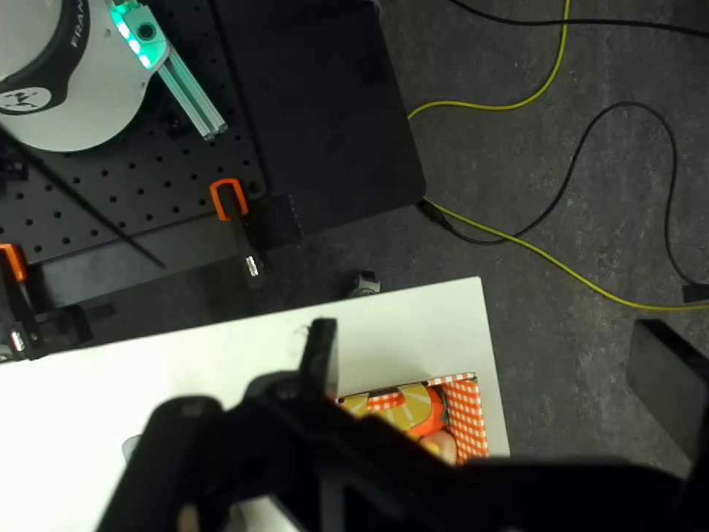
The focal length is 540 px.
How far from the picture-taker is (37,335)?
519 millimetres

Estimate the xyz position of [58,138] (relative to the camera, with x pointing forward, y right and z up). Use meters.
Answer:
(0.500, -0.265, 0.115)

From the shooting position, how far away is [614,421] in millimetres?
1440

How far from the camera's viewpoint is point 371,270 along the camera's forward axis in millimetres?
1392

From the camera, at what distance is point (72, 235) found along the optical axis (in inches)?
21.34

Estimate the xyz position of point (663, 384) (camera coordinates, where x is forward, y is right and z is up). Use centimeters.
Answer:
(13.5, 7.9, -3.0)

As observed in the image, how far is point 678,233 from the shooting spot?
1443 mm

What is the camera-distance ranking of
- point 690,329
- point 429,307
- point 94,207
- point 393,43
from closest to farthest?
1. point 94,207
2. point 429,307
3. point 393,43
4. point 690,329

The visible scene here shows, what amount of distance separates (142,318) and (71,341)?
2.577 ft

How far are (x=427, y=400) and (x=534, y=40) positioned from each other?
4.013 feet

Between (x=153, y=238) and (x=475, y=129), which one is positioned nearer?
(x=153, y=238)

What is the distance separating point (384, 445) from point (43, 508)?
60.5 cm

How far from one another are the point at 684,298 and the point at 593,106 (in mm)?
583

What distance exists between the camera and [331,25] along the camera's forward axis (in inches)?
22.47

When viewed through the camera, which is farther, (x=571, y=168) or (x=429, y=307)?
(x=571, y=168)

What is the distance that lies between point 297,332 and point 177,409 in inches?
18.91

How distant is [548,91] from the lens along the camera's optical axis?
55.03 inches

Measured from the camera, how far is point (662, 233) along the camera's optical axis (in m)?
1.44

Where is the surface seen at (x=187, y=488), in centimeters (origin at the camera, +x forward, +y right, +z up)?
(8.9, -2.7, -3.6)

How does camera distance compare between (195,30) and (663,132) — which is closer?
(195,30)

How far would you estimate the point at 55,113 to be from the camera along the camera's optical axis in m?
0.47

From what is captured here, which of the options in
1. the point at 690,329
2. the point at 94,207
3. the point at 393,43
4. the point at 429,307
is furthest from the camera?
the point at 690,329

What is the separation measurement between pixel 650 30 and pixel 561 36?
0.834ft
